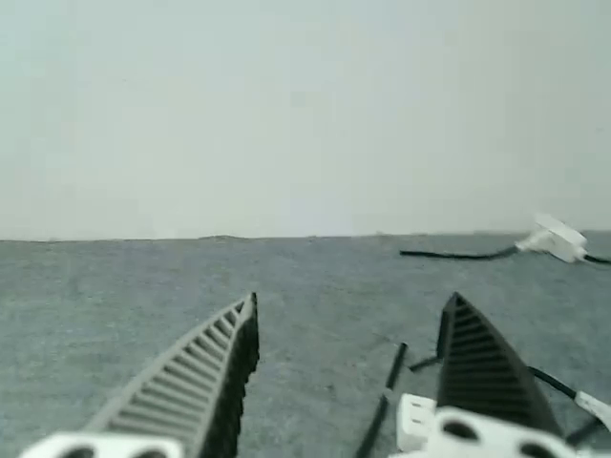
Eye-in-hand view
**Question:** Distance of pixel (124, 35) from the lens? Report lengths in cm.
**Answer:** 40.0 cm.

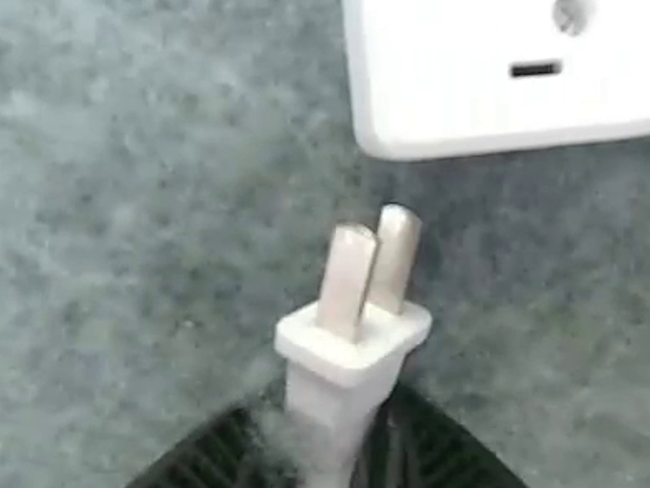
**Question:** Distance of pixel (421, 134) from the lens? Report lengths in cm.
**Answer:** 8.8 cm.

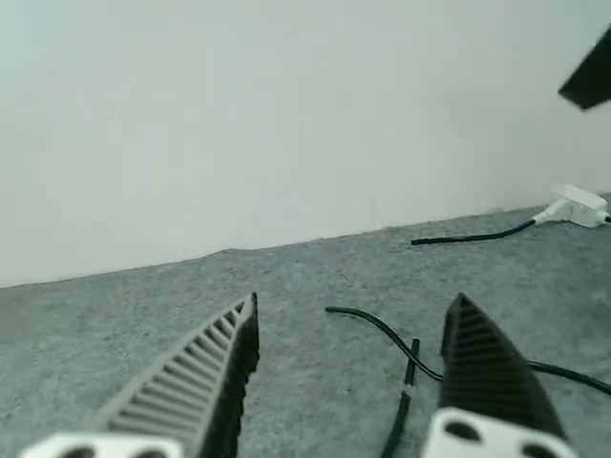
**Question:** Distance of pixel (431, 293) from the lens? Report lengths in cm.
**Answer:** 38.3 cm.

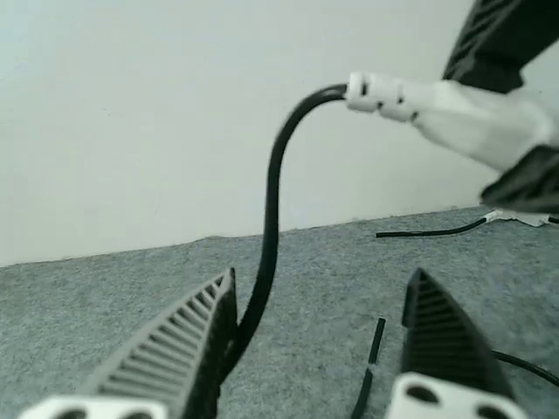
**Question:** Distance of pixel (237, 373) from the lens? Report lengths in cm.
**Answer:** 30.8 cm.

